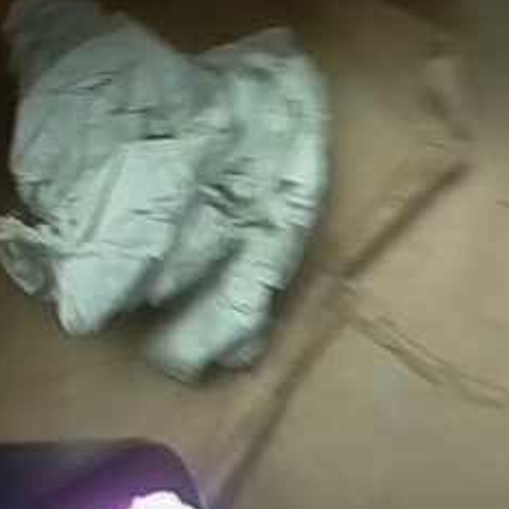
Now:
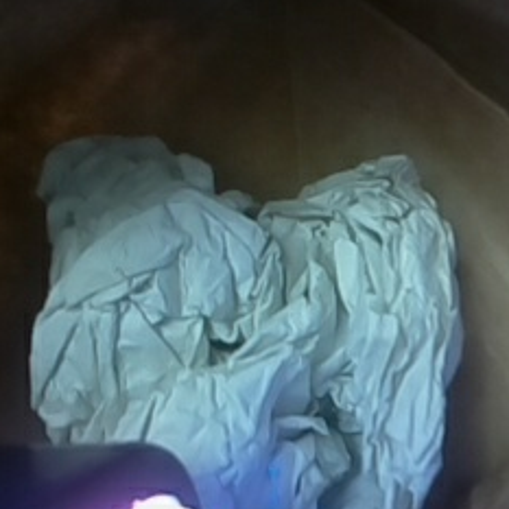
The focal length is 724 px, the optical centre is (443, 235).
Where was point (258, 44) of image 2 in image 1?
out of view
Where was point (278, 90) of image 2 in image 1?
out of view
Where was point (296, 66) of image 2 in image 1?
out of view
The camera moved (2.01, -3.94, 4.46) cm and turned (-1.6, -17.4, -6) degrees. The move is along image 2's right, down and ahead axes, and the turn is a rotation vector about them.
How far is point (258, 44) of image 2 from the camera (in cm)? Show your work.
Match in image 1: out of view, so can't triangulate
Depth by eye ≈ 12.2 cm
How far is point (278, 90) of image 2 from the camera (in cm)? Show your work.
Match in image 1: out of view, so can't triangulate
Depth by eye ≈ 12.1 cm
